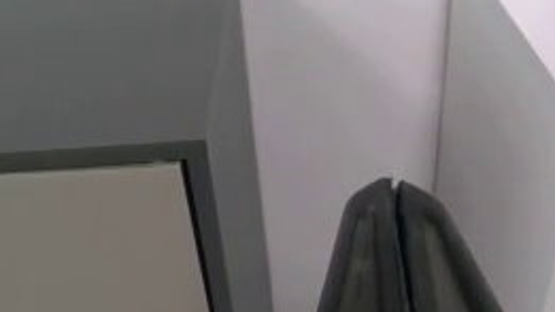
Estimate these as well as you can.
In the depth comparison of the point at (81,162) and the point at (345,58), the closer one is the point at (81,162).
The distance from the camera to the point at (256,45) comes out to 62.0 cm.
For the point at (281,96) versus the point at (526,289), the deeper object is the point at (281,96).
